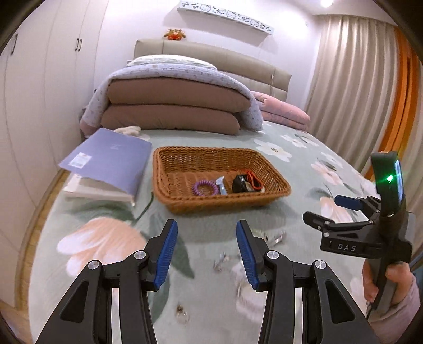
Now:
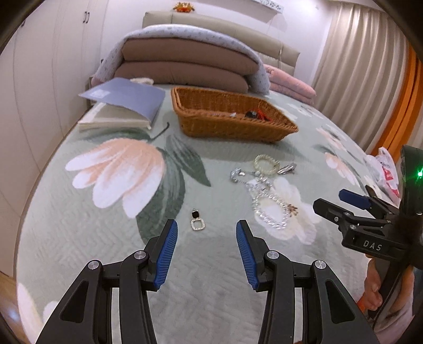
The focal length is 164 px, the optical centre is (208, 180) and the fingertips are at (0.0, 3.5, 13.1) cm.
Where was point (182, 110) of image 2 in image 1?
[164, 195]
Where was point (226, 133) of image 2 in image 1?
[213, 206]
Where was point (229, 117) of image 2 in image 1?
[215, 192]
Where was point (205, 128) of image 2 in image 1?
[188, 208]
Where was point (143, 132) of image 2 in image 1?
[127, 208]
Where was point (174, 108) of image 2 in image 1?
[154, 190]
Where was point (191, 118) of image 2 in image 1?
[173, 204]
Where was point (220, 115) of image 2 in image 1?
[204, 196]
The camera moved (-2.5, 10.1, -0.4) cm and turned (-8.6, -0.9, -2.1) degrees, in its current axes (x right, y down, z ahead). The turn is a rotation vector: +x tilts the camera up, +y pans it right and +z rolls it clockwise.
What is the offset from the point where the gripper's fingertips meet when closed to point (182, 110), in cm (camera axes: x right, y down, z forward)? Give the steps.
In image 1: (164, 195)
Lens distortion: too large to triangulate
Depth by eye ≈ 25.8 cm
Right of the camera ≈ -4.4 cm
Down from the camera ≈ -12.0 cm
Offset = (right, down, depth) − fingertips = (-4.4, -12.0, 25.8) − (0.0, 3.5, 13.1) = (-4.4, -15.5, 12.7) cm
Is that point where the fingertips would close? no
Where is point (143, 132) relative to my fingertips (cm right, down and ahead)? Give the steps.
In image 1: (127, 208)
Lens distortion: too large to triangulate
Depth by eye ≈ 29.5 cm
Right of the camera ≈ -12.7 cm
Down from the camera ≈ -9.6 cm
Offset = (right, down, depth) − fingertips = (-12.7, -9.6, 29.5) − (0.0, 3.5, 13.1) = (-12.7, -13.1, 16.4) cm
Is that point where the fingertips would close? no
